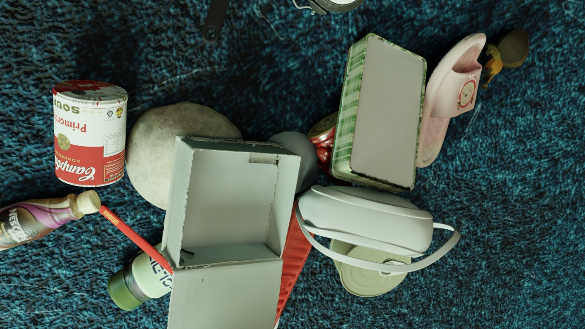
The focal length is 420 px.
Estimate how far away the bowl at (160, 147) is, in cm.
60.4
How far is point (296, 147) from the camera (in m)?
0.64
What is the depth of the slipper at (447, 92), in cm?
63.6
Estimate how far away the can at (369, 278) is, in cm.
74.6
